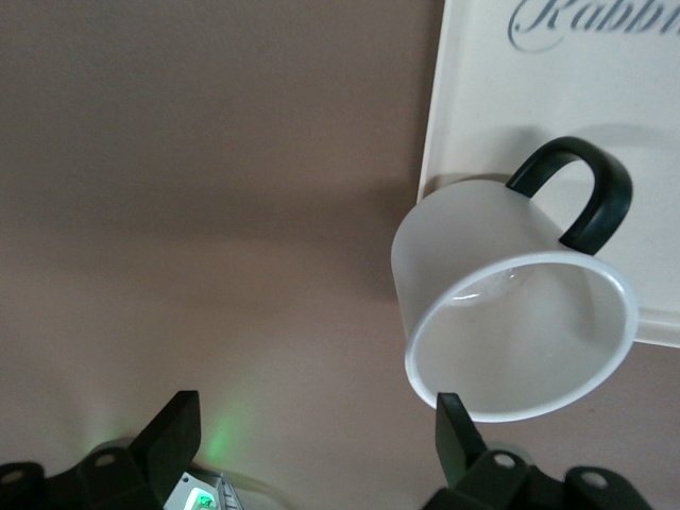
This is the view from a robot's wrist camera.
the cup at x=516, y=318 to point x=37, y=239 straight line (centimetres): 36.8
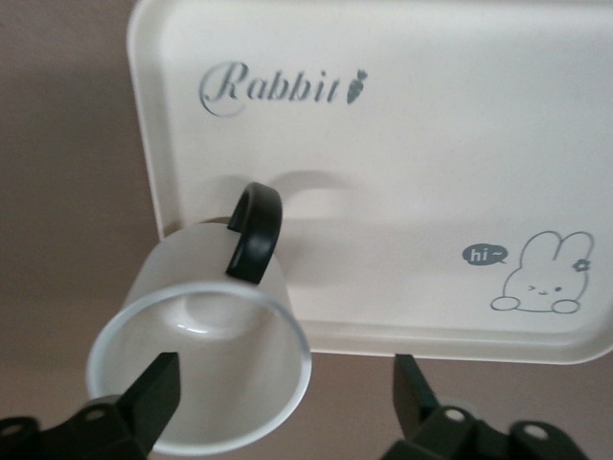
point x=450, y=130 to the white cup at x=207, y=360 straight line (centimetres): 19.3
